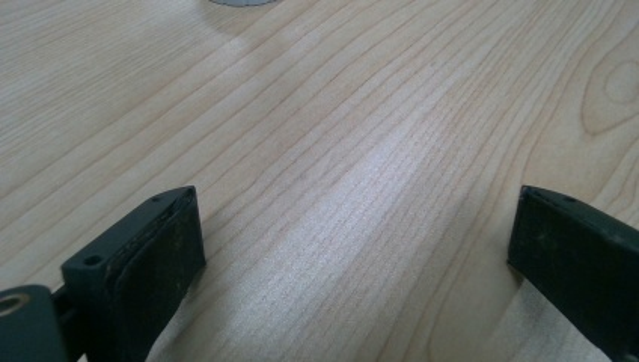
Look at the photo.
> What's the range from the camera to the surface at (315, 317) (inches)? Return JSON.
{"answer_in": 3.5}
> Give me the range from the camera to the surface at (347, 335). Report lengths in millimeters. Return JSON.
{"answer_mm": 87}
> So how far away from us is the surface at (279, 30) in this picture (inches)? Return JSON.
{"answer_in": 5.4}
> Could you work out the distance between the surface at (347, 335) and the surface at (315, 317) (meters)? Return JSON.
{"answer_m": 0.010}
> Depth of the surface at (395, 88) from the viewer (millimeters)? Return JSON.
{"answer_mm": 124}
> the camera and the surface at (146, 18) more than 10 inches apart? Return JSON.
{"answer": false}
